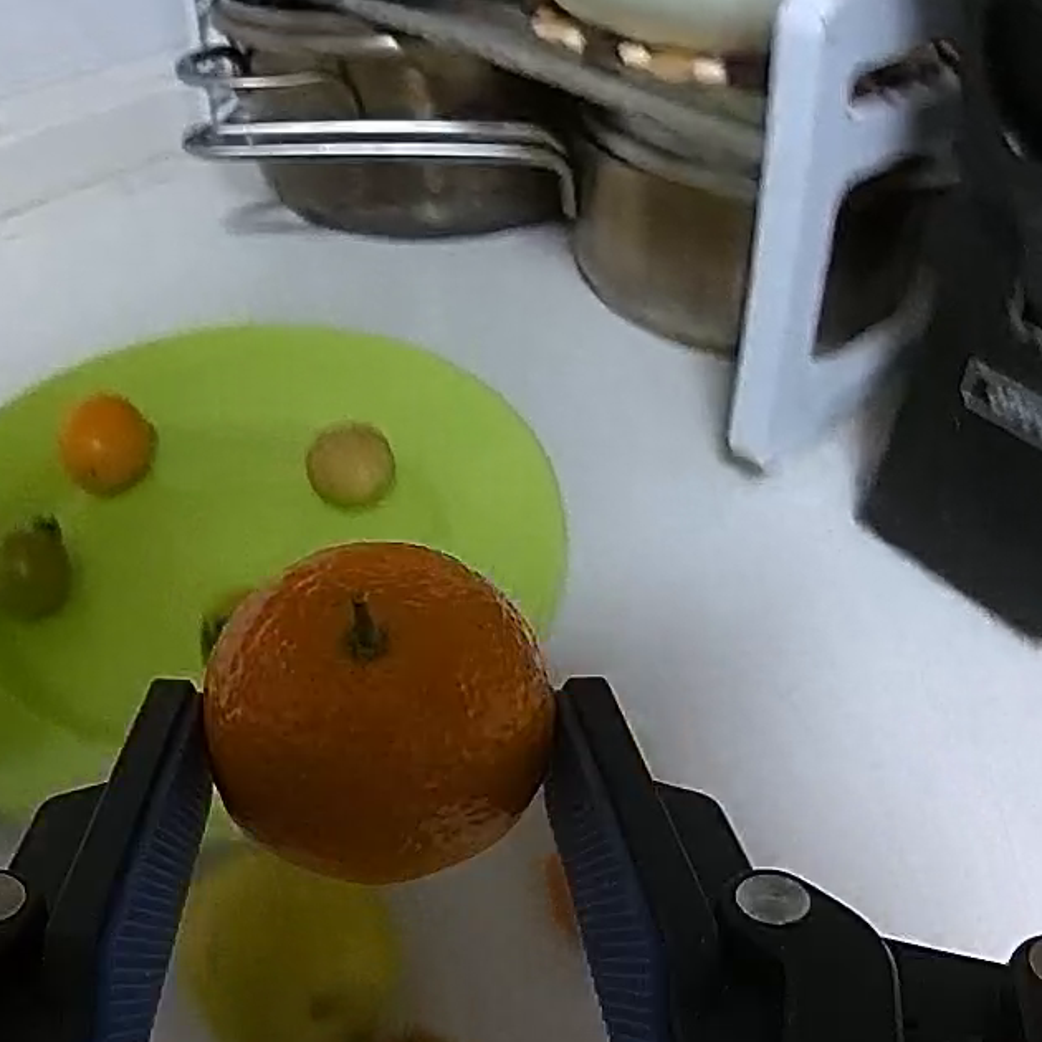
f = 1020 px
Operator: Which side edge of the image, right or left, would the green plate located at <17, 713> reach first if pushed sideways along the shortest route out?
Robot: Left.
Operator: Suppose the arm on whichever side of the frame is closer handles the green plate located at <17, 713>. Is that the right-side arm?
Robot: No.
